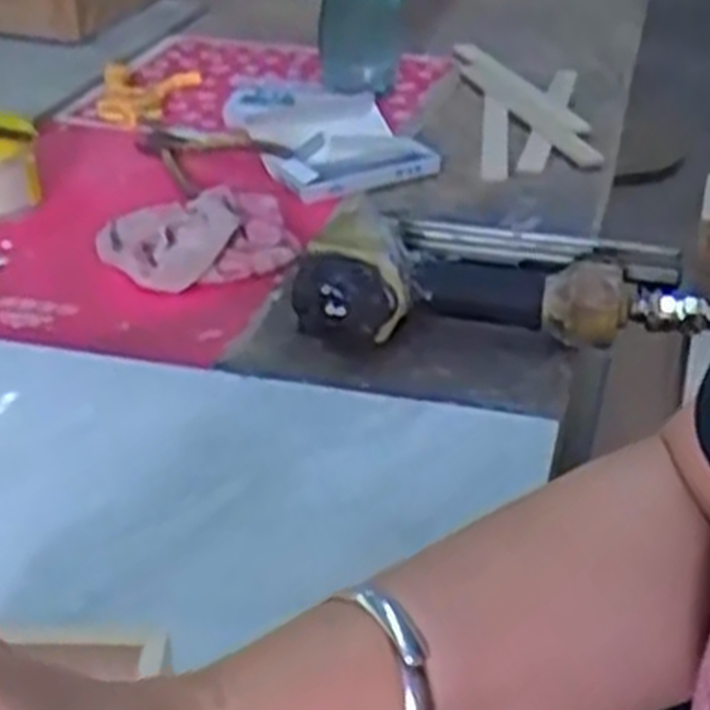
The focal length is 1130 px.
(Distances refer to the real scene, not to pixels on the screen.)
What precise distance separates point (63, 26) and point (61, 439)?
75.8cm

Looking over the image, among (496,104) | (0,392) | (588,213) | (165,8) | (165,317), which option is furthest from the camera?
(165,8)

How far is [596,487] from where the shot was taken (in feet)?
1.25

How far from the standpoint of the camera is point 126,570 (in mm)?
512

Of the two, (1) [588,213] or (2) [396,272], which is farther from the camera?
(1) [588,213]

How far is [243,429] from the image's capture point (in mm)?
606

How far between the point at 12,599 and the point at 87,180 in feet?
1.73

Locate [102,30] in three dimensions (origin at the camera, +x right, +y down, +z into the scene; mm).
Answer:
(-283, -364, 1278)

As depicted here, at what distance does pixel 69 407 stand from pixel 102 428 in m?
0.03

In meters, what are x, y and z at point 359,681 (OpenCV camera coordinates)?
(0.001, 0.093, 0.321)

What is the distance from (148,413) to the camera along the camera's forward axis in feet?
2.04

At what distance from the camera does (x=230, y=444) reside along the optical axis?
1.951ft

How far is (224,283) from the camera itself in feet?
2.55

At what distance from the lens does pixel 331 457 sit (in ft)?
1.93

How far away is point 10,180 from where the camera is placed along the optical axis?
0.86m

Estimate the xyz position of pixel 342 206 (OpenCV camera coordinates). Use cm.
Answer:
(-0.9, -11.7, 89.1)

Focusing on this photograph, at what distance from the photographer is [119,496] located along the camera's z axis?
0.55m

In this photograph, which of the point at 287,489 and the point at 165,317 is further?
the point at 165,317

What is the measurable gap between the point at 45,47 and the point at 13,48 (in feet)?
0.29

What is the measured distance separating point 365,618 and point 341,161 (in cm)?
67.5

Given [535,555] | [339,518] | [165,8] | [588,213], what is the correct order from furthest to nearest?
[165,8]
[588,213]
[339,518]
[535,555]

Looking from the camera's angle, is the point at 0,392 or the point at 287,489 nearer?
the point at 287,489

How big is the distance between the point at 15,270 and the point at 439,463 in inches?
15.40
